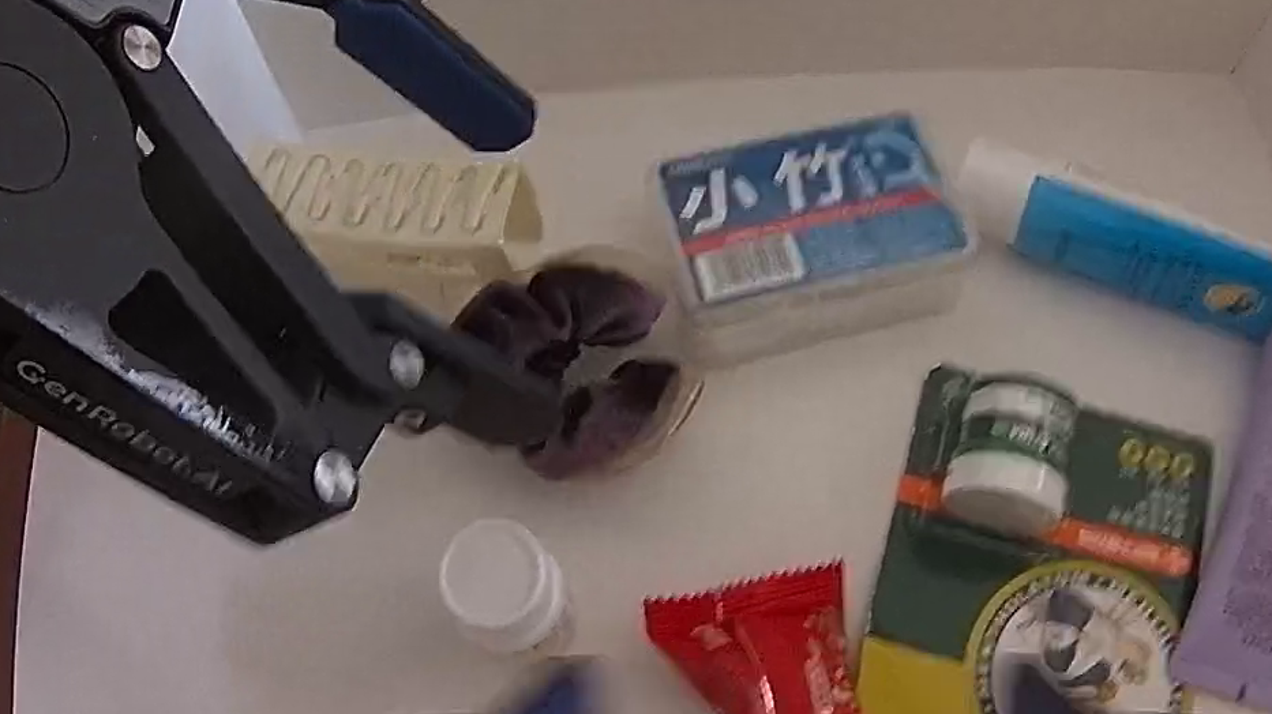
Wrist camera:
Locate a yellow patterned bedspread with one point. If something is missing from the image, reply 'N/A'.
N/A
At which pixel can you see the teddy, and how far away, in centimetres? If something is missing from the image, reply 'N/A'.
N/A
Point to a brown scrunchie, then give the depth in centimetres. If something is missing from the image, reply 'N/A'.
<585, 360>, 24.2 cm
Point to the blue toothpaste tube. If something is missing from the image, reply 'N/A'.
<1185, 265>
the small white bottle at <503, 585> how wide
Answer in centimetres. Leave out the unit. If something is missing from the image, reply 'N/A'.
2.9
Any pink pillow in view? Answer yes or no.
No
